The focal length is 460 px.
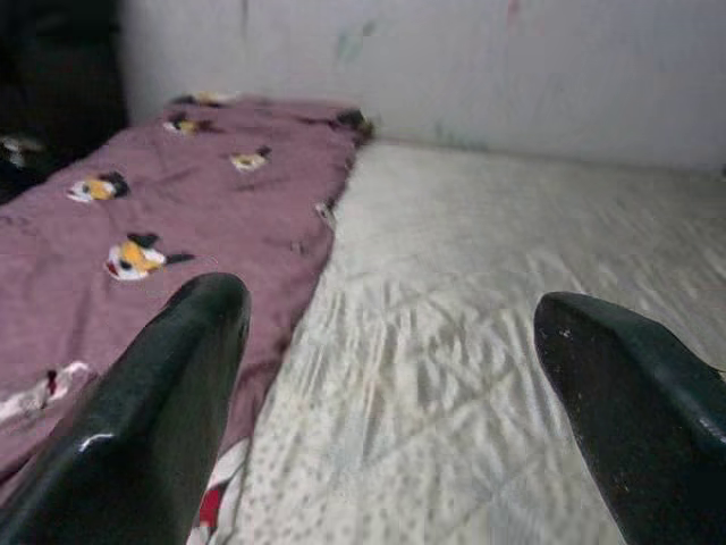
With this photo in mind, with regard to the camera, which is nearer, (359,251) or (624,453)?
(624,453)

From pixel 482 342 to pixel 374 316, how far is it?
0.156 meters

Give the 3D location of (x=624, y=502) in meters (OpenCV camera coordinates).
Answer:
(0.041, 0.036, 0.072)

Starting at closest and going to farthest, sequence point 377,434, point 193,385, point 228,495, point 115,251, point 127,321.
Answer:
1. point 193,385
2. point 228,495
3. point 377,434
4. point 127,321
5. point 115,251

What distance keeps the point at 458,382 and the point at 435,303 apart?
0.534ft

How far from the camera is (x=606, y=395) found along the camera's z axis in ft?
0.251

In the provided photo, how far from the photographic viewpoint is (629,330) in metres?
0.074

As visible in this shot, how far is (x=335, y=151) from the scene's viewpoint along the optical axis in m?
1.153

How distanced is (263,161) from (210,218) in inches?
10.91

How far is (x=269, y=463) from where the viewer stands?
1.517ft

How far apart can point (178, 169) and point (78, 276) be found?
40.9cm

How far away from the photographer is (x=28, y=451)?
1.162 ft

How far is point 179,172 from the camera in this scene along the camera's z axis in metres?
1.002

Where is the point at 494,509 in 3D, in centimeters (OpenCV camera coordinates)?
(12.2, 22.4, 43.7)

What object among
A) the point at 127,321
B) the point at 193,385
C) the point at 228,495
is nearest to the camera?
the point at 193,385

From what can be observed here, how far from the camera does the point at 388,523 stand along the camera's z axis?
419 mm

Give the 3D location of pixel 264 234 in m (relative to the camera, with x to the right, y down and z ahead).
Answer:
(-0.174, -0.066, 0.804)

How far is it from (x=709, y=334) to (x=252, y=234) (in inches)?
29.24

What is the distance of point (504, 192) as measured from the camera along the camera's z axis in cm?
111.0

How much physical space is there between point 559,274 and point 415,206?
0.337 m

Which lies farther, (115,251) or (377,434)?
(115,251)

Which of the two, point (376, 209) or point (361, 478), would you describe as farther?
point (376, 209)

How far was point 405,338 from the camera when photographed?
2.083 feet
